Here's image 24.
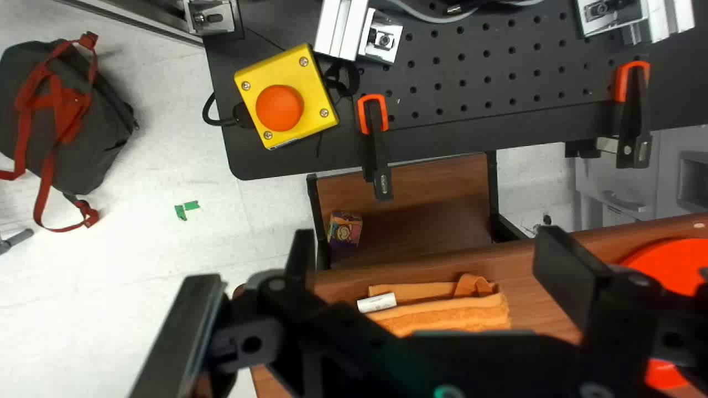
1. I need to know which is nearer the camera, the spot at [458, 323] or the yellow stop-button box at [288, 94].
yellow stop-button box at [288, 94]
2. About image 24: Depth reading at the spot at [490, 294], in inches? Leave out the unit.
16.6
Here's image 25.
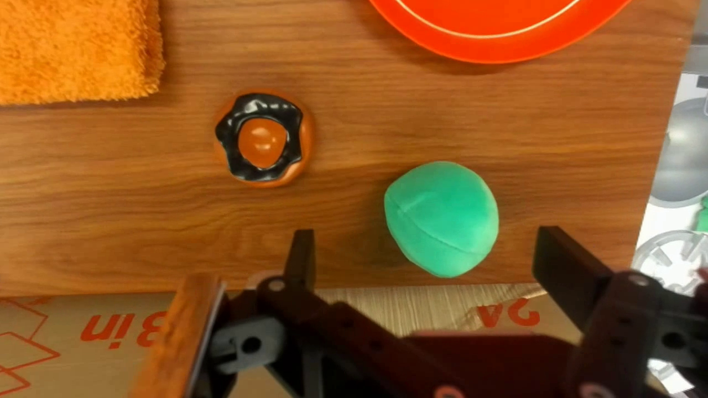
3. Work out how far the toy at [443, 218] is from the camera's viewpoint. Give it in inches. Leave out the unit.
8.7
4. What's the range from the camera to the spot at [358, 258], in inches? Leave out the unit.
11.4
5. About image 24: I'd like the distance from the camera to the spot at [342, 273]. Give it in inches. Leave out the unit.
17.6
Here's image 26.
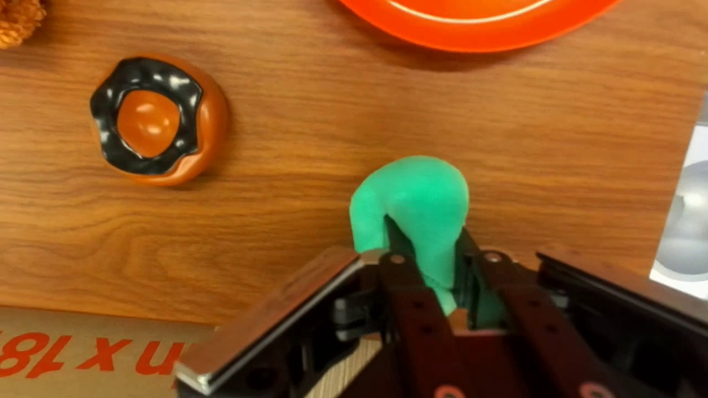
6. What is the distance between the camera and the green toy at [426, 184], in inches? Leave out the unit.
6.4
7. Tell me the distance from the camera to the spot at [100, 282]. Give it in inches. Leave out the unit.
8.9
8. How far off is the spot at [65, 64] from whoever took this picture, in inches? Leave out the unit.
7.7
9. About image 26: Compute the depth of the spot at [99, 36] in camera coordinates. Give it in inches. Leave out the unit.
7.5
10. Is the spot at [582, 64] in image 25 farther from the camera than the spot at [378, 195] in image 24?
no
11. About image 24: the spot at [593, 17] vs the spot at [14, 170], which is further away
spot at [14, 170]
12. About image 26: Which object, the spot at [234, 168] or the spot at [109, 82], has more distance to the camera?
spot at [234, 168]
